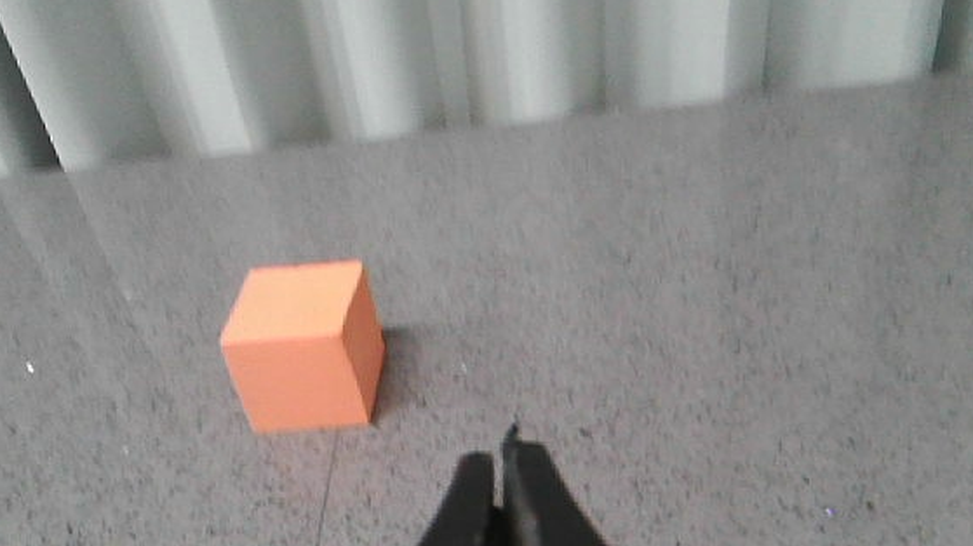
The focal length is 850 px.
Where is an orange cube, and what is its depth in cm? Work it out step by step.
Position in the image: (303, 345)
Opposite edges: (296, 266), (309, 426)
Size in pixels = √((309 − 296)² + (426 − 266)²) = 161 px
Actual size ≈ 8.2 cm
Distance from the camera = focal length × actual size / size in pixels = 850 × 8.2 / 161 = 43.3 cm
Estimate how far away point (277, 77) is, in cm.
69.9
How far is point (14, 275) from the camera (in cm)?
58.5
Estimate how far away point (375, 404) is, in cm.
44.8
